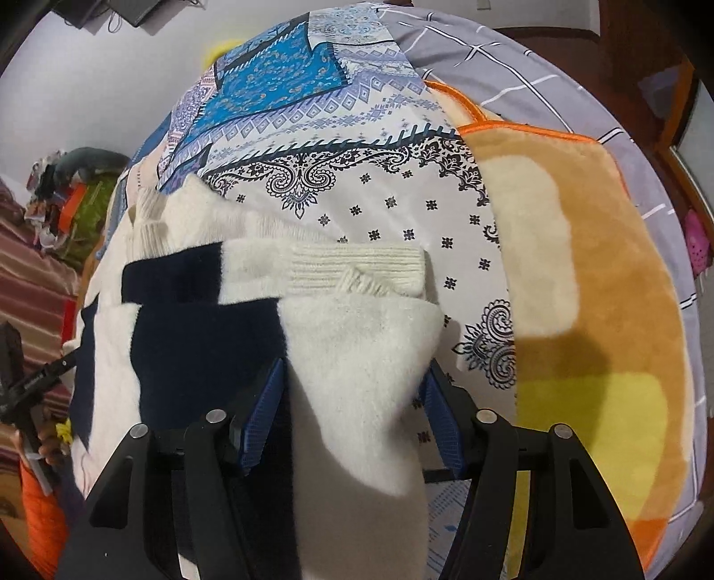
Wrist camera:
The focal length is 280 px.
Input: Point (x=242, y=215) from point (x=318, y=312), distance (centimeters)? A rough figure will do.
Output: Approximately 9 centimeters
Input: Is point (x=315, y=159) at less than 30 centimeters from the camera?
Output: Yep
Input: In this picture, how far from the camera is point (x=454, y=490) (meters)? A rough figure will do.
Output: Approximately 0.11 meters
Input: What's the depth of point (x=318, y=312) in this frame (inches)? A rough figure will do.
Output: Approximately 4 inches
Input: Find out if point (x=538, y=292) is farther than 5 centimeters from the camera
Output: Yep
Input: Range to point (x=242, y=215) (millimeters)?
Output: Approximately 159 millimeters
